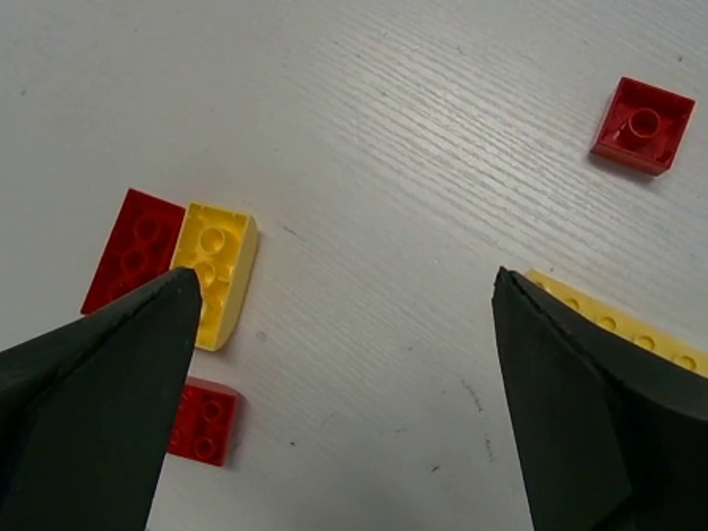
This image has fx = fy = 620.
[INFO] width of the red lego at <643, 127> in scene: 3cm.
